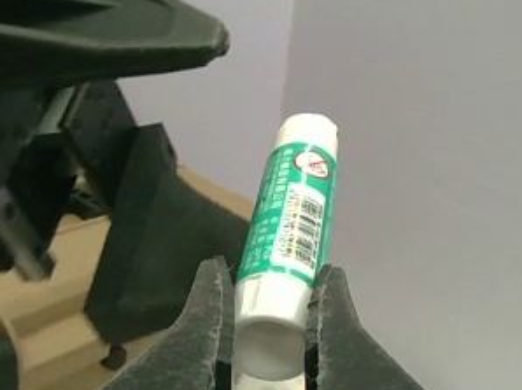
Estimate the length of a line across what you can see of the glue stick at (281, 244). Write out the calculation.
Actual size: about 1.7 cm
Edges: (247, 238), (326, 254)
Apparent size = sqrt((326 - 247)^2 + (254 - 238)^2) = 81 px
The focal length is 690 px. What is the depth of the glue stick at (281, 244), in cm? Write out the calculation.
Depth = focal length * actual size / apparent size = 690 * 1.7 / 81 = 14.5 cm
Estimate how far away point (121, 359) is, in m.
0.607
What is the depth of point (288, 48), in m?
0.942
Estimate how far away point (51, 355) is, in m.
0.523
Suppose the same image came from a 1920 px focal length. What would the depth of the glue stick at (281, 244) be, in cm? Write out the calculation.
Depth = focal length * actual size / apparent size = 1920 * 1.7 / 81 = 40.3 cm
